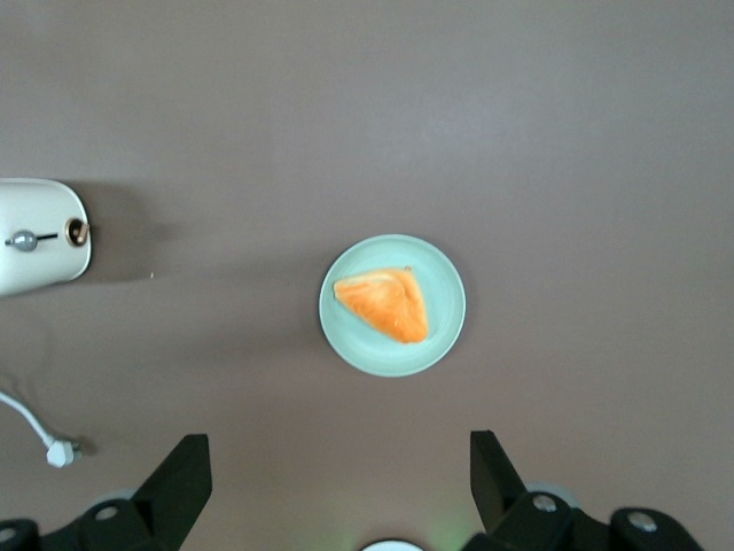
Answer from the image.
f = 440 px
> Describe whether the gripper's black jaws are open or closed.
The jaws are open, with a wide gap between them.
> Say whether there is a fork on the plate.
No, there's no fork.
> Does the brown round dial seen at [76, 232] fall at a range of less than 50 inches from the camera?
Yes.
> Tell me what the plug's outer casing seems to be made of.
White plastic
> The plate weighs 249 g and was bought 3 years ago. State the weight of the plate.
249 g
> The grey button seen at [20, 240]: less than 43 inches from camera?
Yes.
